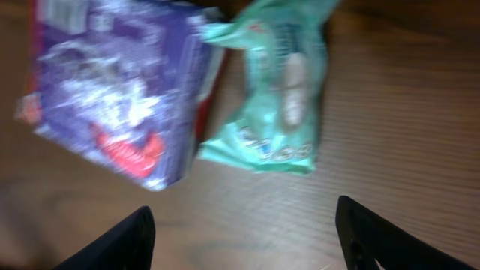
closest to end effector among the green wipes pack and the packet at (125, 64): The green wipes pack
